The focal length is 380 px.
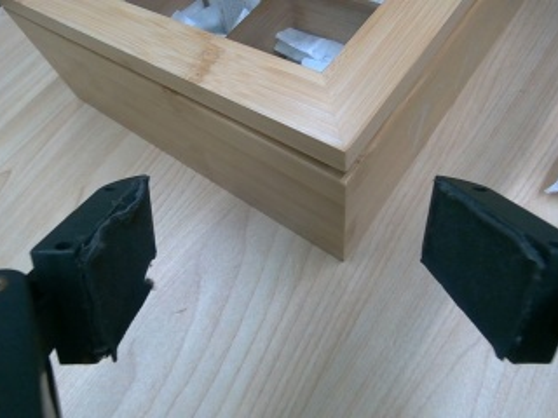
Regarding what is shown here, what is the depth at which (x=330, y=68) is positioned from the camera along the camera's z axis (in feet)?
0.424

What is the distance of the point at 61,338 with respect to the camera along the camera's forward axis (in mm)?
67

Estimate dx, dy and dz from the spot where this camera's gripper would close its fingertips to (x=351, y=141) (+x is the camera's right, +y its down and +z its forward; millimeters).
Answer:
(17, -22, 3)

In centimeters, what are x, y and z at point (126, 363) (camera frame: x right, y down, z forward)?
(-7.4, 7.5, 18.0)

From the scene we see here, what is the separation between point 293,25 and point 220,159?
0.077 meters

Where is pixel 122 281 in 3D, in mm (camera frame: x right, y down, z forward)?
(-33, 15, 77)

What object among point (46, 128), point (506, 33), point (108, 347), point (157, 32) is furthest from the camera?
point (46, 128)

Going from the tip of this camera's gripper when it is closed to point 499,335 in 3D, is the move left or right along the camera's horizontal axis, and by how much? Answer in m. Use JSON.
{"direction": "right", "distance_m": 0.031}

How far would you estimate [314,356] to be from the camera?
0.559 feet

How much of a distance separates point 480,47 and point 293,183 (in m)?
0.143

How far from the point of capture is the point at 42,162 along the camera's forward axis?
9.81 inches

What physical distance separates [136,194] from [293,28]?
141 millimetres

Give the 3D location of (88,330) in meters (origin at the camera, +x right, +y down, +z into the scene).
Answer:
(-0.035, 0.022, 0.067)

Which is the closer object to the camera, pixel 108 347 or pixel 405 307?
pixel 108 347

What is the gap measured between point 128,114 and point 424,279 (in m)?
0.186

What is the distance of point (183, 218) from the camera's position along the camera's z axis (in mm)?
213

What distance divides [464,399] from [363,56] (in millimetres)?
140

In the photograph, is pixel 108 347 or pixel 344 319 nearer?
pixel 108 347

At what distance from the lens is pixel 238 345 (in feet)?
0.581

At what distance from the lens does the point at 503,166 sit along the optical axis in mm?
201

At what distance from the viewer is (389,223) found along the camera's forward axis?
195 millimetres

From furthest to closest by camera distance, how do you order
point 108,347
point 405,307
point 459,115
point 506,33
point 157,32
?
point 506,33 > point 459,115 > point 405,307 > point 157,32 > point 108,347

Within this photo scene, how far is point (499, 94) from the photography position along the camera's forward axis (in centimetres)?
22.2

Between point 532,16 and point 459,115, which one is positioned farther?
point 532,16

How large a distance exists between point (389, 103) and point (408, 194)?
86 millimetres

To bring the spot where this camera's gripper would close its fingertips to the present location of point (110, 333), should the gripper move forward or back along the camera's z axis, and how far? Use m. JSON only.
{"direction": "back", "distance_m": 0.040}

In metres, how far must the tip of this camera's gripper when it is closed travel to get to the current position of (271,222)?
0.093
